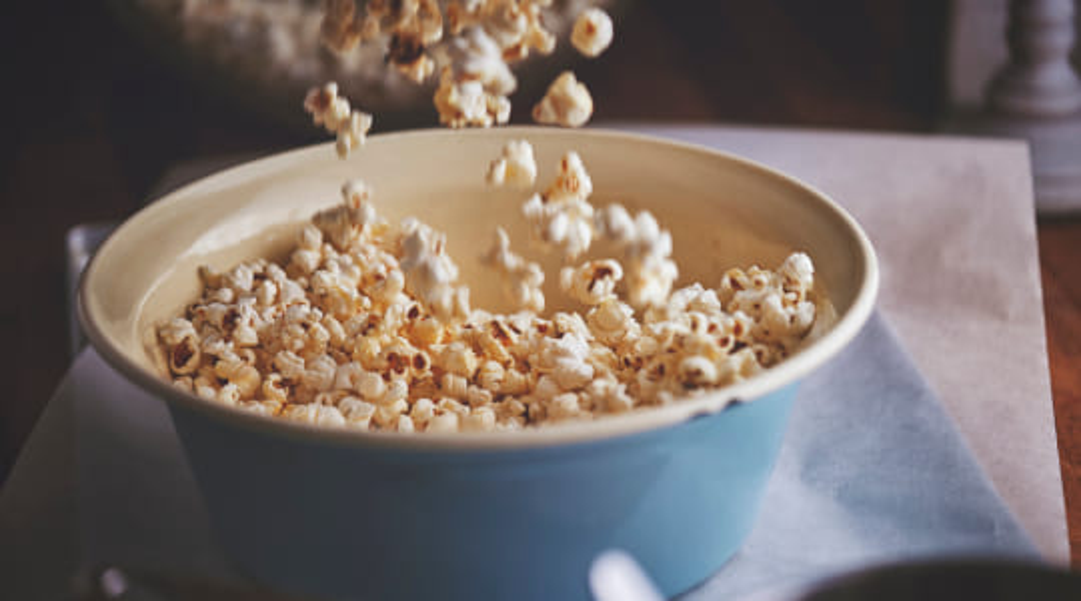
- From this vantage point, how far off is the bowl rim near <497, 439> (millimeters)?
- I'd estimate 582 mm.
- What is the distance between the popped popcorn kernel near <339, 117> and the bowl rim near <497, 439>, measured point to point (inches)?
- Approximately 7.6 in.
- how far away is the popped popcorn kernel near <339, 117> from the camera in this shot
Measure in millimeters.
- 710 mm.
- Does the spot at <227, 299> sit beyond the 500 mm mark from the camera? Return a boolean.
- true
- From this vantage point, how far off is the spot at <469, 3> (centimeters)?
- Looks like 65.3 cm.
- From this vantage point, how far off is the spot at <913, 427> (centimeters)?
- I'd say 77.1 cm.
